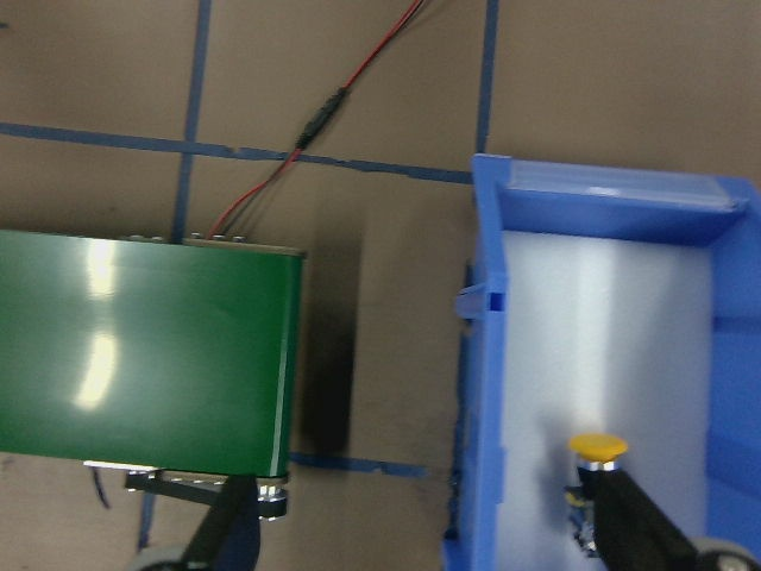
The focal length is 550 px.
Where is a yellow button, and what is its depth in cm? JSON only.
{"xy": [592, 446], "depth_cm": 38.0}
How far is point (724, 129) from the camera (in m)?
0.448
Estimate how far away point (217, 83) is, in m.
0.453
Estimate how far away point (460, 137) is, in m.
0.449
